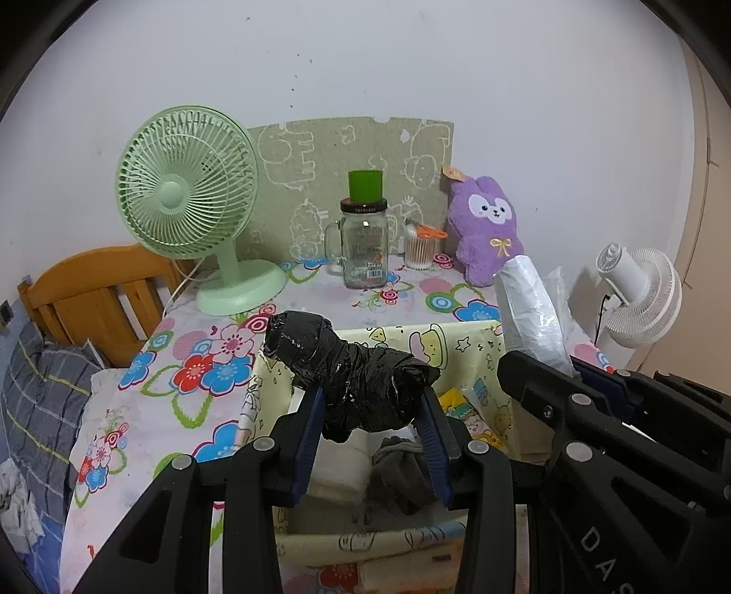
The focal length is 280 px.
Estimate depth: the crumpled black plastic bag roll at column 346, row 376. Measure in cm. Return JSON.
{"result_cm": 11.9}
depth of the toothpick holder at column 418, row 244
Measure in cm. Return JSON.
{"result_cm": 48.8}
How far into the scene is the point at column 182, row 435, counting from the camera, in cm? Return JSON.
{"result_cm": 23.4}
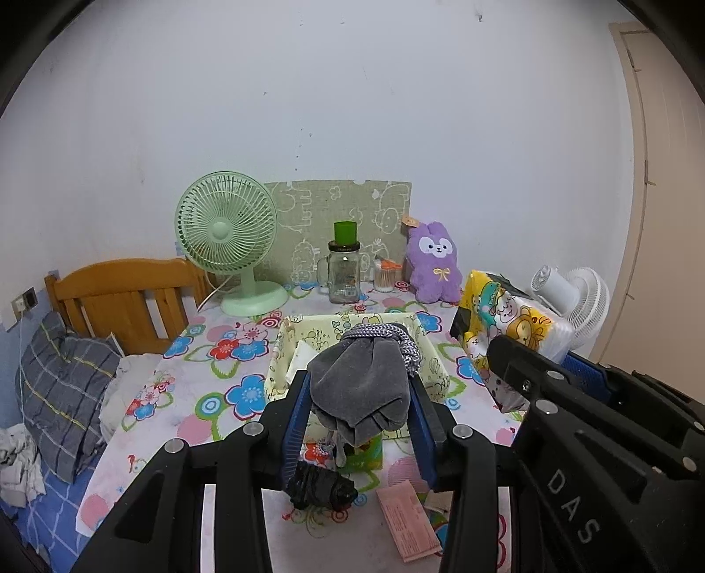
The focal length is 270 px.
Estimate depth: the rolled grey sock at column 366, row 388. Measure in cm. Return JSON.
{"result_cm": 10.1}
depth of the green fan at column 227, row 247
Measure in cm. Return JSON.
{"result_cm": 47.5}
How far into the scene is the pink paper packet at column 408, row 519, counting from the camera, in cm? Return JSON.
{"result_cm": 20.6}
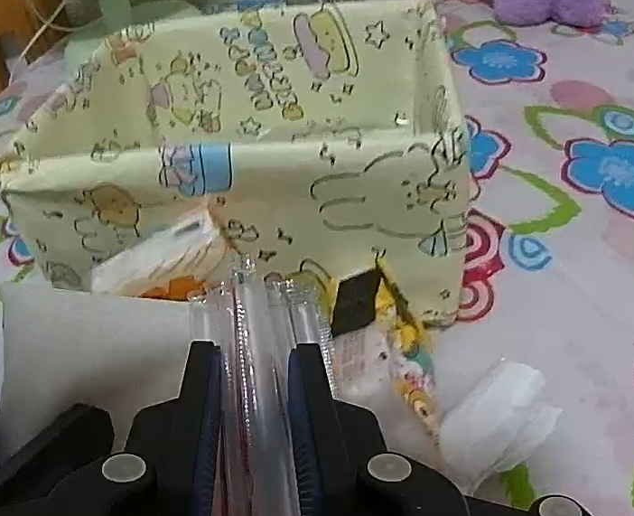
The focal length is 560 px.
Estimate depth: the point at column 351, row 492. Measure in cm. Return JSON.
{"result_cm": 7.7}
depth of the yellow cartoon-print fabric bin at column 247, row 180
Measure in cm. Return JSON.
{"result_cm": 19.6}
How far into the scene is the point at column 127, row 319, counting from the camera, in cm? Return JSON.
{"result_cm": 13.7}
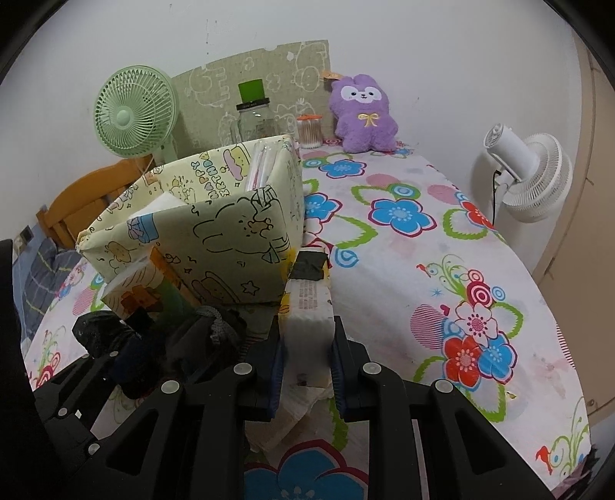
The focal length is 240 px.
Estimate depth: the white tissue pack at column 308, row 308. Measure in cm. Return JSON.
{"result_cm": 9.6}
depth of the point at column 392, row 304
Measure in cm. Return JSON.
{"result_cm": 17.5}
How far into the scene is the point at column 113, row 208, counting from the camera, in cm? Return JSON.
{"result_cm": 18.8}
